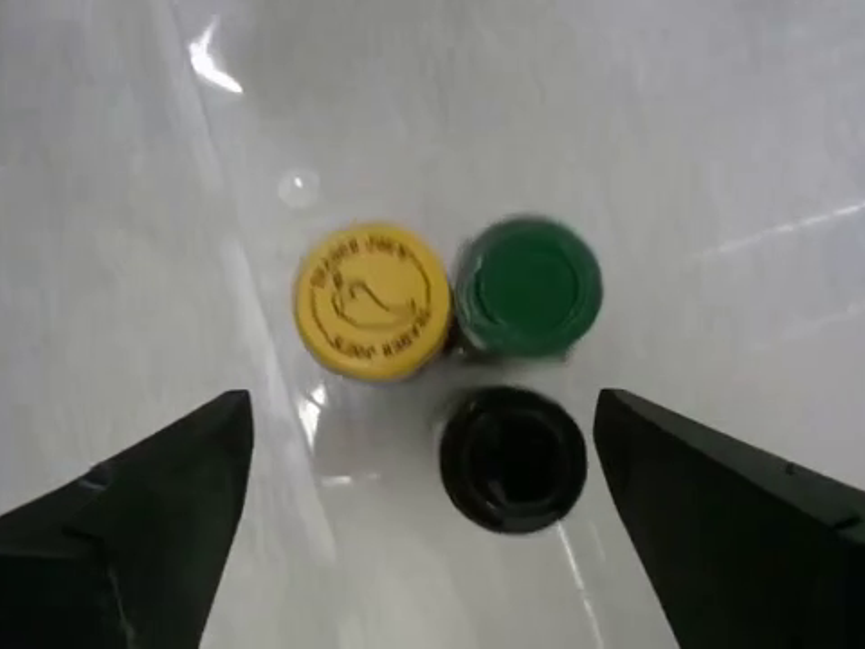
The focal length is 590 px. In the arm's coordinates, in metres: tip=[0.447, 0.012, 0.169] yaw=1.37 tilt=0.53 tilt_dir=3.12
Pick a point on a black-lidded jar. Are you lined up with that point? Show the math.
Black-lidded jar: pixel (512, 458)
Spot straight below the gripper: (440, 421)
Offset right in the picture: about 0.023 m
Offset up in the picture: about -0.012 m
Picture right, in the arm's axes = (cos(yaw), sin(yaw)) = (cos(1.37), sin(1.37)) = (0.199, 0.980)
Picture up, in the arm's axes = (-sin(yaw), cos(yaw)) = (-0.980, 0.199)
Move = offset right * picture right + offset up * picture up = 0.023 * (0.199, 0.980) + (-0.012) * (-0.980, 0.199) = (0.016, 0.020) m
New position = tip + move = (0.447, 0.012) + (0.016, 0.020) = (0.463, 0.032) m
Length of the move = sqrt(0.016^2 + 0.020^2) = 0.026 m
Lined up (within 0.02 m)? 0.026 >= 0.02, so no
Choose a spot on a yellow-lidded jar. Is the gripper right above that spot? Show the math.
Yellow-lidded jar: pixel (373, 300)
Spot straight below the gripper: (440, 421)
Offset right in the picture: about -0.020 m
Offset up in the picture: about 0.037 m
Picture right, in the arm's axes = (cos(yaw), sin(yaw)) = (cos(1.37), sin(1.37)) = (0.199, 0.980)
Picture up, in the arm's axes = (-sin(yaw), cos(yaw)) = (-0.980, 0.199)
Move = offset right * picture right + offset up * picture up = -0.020 * (0.199, 0.980) + 0.037 * (-0.980, 0.199) = (-0.040, -0.012) m
New position = tip + move = (0.447, 0.012) + (-0.040, -0.012) = (0.407, 0.000) m
Length of the move = sqrt((-0.040)^2 + (-0.012)^2) = 0.042 m
Lined up (within 0.02 m)? 0.042 >= 0.02, so no
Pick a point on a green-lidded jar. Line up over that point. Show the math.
Green-lidded jar: pixel (527, 287)
Spot straight below the gripper: (440, 421)
Offset right in the picture: about 0.028 m
Offset up in the picture: about 0.040 m
Picture right, in the arm's axes = (cos(yaw), sin(yaw)) = (cos(1.37), sin(1.37)) = (0.199, 0.980)
Picture up, in the arm's axes = (-sin(yaw), cos(yaw)) = (-0.980, 0.199)
Move = offset right * picture right + offset up * picture up = 0.028 * (0.199, 0.980) + 0.040 * (-0.980, 0.199) = (-0.034, 0.035) m
New position = tip + move = (0.447, 0.012) + (-0.034, 0.035) = (0.413, 0.047) m
Length of the move = sqrt((-0.034)^2 + 0.035^2) = 0.049 m
Lined up to begin with (within 0.02 m)? 0.049 >= 0.02, so no
